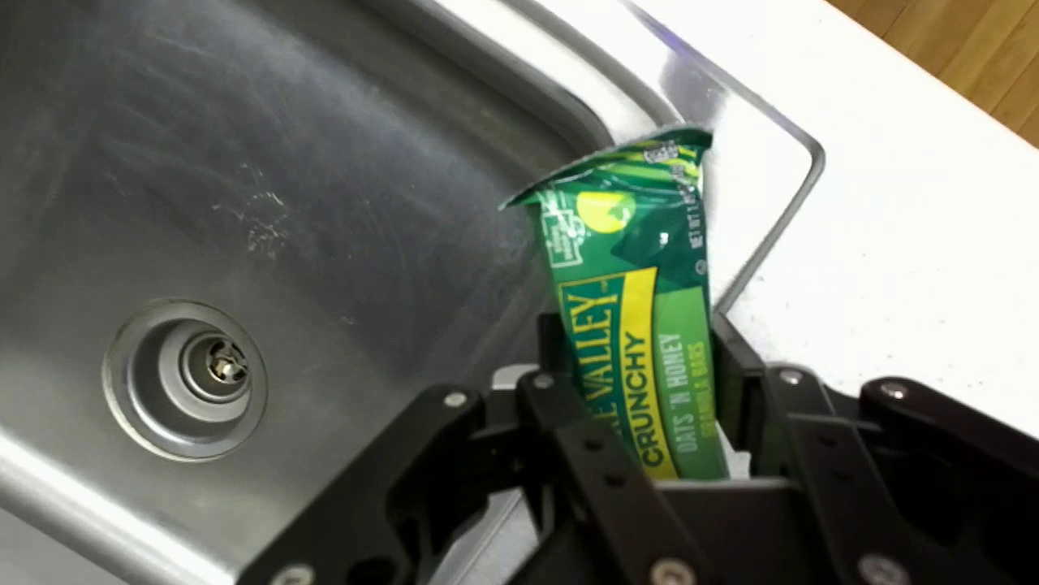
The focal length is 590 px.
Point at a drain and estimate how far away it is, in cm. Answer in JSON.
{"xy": [182, 372], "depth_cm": 42.8}
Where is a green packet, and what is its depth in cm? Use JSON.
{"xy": [622, 222], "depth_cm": 14.5}
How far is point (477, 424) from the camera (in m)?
0.120
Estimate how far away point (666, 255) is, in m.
0.146
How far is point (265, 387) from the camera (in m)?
0.409
